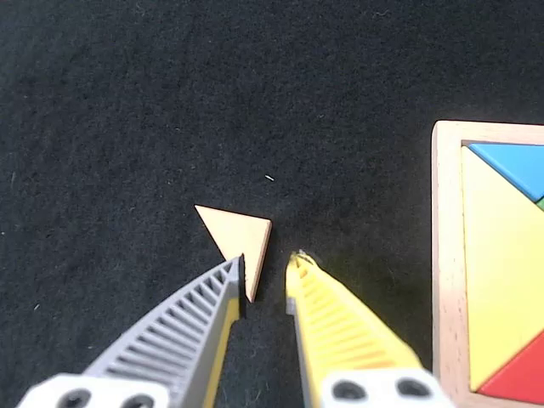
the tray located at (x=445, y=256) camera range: 151 mm
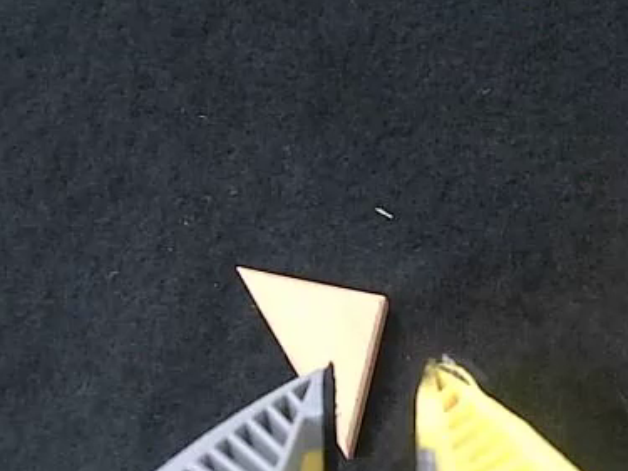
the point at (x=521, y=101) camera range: 180 mm
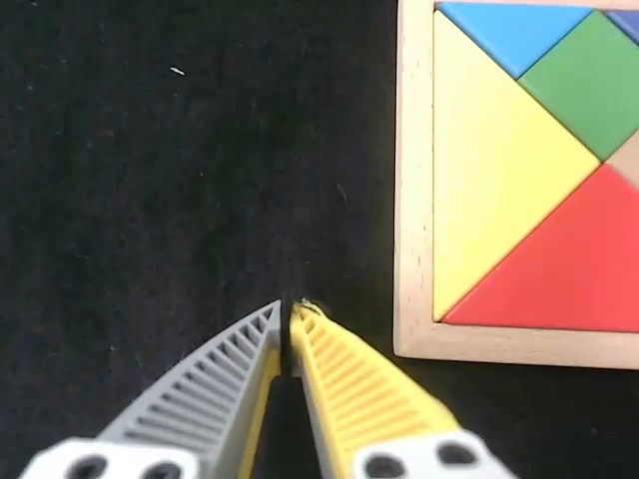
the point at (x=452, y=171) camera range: 136 mm
